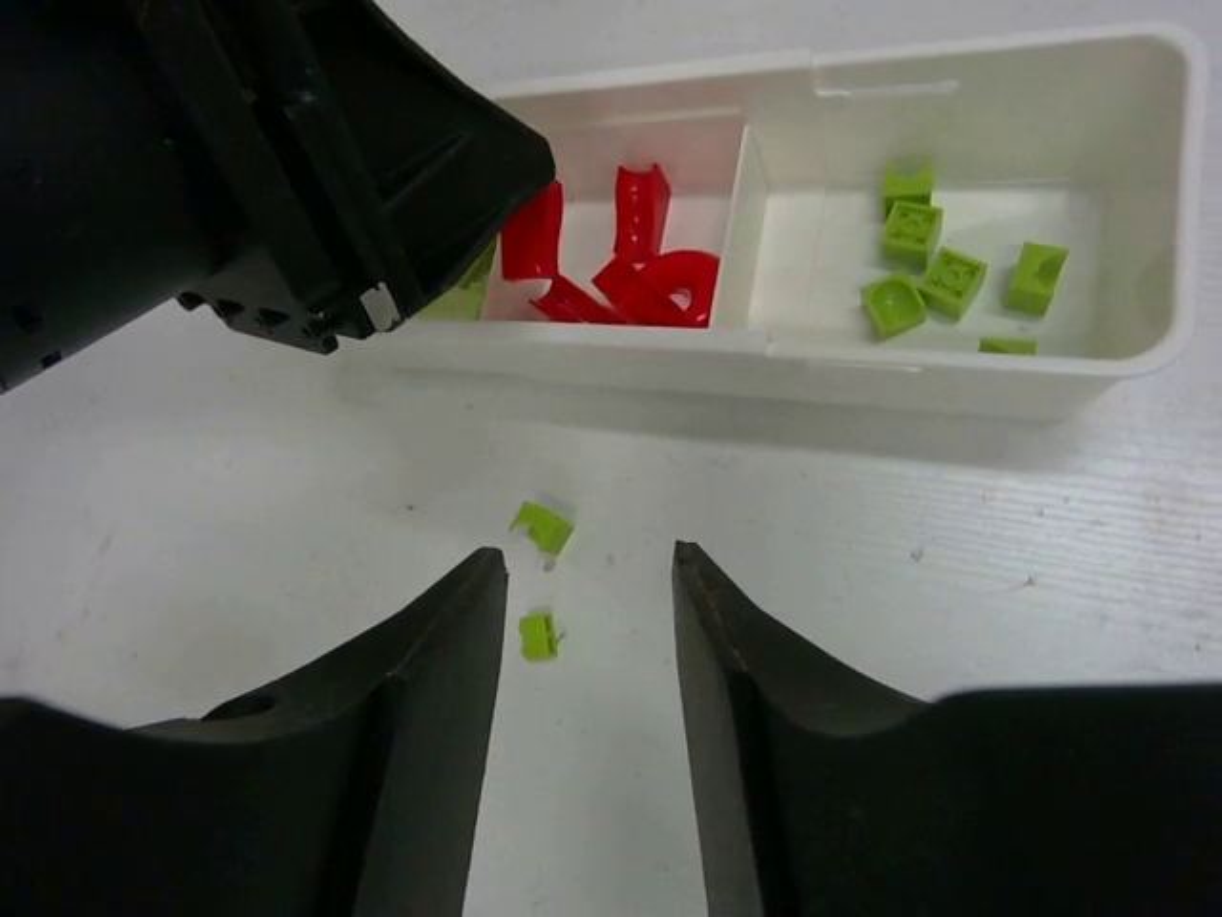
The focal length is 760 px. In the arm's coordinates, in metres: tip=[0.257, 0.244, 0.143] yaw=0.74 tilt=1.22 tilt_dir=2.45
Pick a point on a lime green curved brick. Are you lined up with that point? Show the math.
Lime green curved brick: at (913, 224)
Where the gripper would land if lowered straight down: (734, 625)
Gap right in the image ≈ 0.074 m
Gap up in the image ≈ 0.124 m
Image right, in the arm's axes = (cos(yaw), sin(yaw)) = (cos(0.74), sin(0.74)) = (0.738, 0.674)
Image up, in the arm's axes = (-sin(yaw), cos(yaw)) = (-0.674, 0.738)
Move = gap right * image right + gap up * image up = 0.074 * (0.738, 0.674) + 0.124 * (-0.674, 0.738) = (-0.029, 0.141) m
Target = tip + move = (0.257, 0.244) + (-0.029, 0.141) = (0.228, 0.385) m
Distance to move = sqrt((-0.029)^2 + 0.141^2) = 0.144 m
Lined up (within 0.02 m)? 0.144 >= 0.02, so no
